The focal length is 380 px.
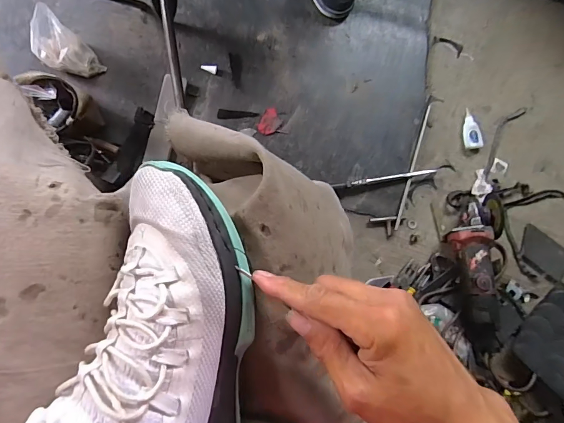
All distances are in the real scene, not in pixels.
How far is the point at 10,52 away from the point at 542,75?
1039mm

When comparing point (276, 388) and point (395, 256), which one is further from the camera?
point (395, 256)

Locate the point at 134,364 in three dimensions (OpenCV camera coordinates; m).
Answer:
(-0.094, 0.097, 0.236)

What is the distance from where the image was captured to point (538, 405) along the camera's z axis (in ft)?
2.271

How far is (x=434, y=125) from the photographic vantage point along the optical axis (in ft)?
2.612

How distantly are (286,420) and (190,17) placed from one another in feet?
2.349

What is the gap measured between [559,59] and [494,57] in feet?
0.404

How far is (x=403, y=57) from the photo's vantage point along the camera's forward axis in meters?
0.789

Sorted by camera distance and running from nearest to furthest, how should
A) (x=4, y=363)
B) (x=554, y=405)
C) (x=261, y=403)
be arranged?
(x=4, y=363), (x=261, y=403), (x=554, y=405)

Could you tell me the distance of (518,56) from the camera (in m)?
0.818

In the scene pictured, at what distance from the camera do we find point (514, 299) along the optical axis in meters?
0.755

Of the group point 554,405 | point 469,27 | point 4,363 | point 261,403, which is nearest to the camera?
point 4,363

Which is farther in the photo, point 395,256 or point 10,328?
point 395,256

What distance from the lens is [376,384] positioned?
225mm

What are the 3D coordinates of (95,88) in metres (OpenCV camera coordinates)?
(-0.357, -0.235, 0.688)

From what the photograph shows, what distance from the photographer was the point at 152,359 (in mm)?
238

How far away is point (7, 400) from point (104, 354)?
0.085 meters

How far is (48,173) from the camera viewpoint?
0.907 feet

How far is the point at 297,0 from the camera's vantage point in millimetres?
769

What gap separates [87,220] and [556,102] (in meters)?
0.895

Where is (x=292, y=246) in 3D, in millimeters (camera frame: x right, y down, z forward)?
(7, 27, 293)

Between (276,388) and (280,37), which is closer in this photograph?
(276,388)

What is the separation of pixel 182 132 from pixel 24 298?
0.192 meters
